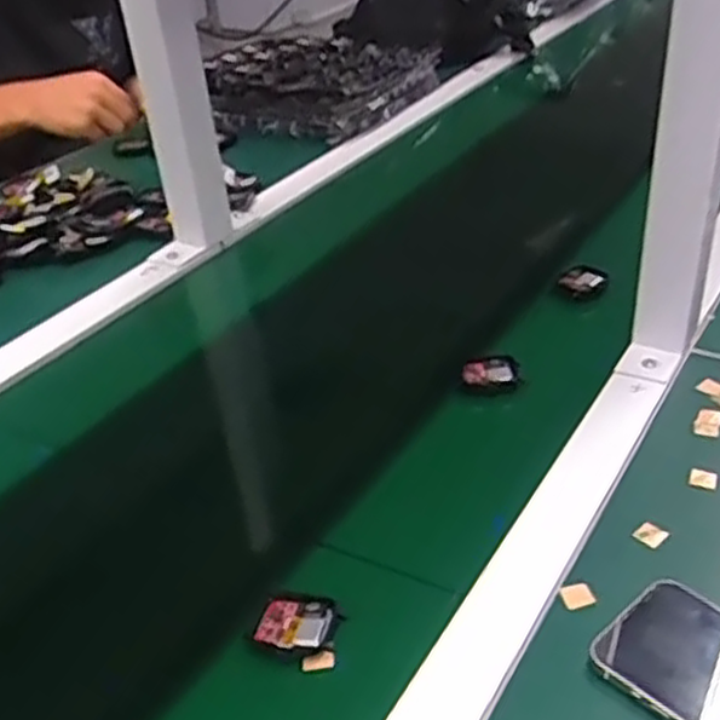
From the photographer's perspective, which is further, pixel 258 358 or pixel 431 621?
pixel 258 358

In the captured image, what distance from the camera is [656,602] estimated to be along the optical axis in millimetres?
430

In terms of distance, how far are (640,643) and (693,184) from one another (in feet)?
1.378

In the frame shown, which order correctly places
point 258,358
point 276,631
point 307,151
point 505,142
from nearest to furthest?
point 276,631, point 258,358, point 307,151, point 505,142

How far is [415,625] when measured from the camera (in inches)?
19.09

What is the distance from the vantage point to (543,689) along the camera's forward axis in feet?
1.321

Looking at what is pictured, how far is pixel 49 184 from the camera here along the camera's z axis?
982 millimetres

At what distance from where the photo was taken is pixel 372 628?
1.616ft

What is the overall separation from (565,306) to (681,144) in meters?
0.156

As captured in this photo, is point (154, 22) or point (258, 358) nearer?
point (154, 22)

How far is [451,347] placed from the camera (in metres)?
1.015

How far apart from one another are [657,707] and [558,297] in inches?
16.55

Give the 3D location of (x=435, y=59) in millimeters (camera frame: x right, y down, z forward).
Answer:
(112, -430, 1319)

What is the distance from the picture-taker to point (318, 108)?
1.128 meters

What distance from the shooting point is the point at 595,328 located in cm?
74.1

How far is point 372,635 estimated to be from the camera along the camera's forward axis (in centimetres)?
49.3

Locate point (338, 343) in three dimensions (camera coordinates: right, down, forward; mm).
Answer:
(-23, -18, 1008)

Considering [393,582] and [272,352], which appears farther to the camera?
[272,352]

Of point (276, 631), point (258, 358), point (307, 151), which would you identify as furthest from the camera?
point (307, 151)

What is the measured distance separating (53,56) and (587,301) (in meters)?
1.024

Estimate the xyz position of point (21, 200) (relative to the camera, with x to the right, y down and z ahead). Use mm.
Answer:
(-343, -160, 953)

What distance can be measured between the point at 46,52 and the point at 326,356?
745 millimetres

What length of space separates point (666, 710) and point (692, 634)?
46 mm
